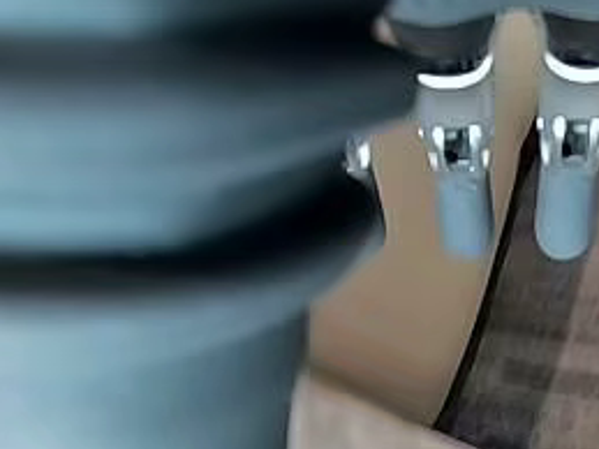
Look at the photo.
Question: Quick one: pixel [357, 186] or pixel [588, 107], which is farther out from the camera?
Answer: Pixel [588, 107]

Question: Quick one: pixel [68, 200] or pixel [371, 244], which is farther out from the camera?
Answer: Pixel [371, 244]

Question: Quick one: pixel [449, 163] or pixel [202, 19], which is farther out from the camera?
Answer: Pixel [449, 163]

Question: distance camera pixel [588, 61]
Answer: 0.139 meters

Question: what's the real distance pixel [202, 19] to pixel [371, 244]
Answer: 0.029 meters

